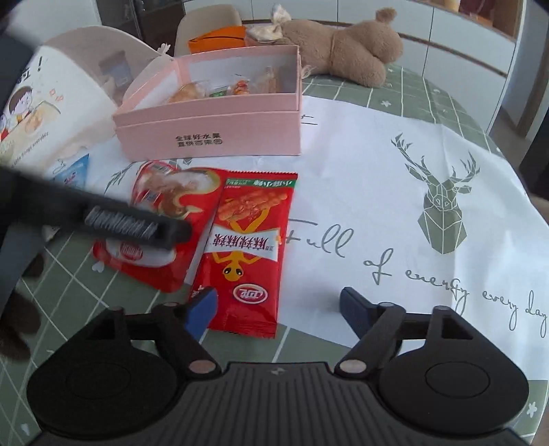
What's the range from the camera to the spot at pixel (355,206), in centimeters? Roughly is fine. Number only.
20
how far between the spot at pixel (202,270) and the spot at pixel (231,222)
I need it in centimeters. Roughly is fine. Number only.
4
Depth to the spot at pixel (186,176), please. I need it in centimeters. Roughly is fine. Number only.
21
So how far away from us is the spot at pixel (287,69) in this picture, in centimeters? Roughly is fine. Number only.
33
Which sits in front relative to the camera, the spot at pixel (444,180) or the spot at pixel (202,270)?
spot at pixel (202,270)
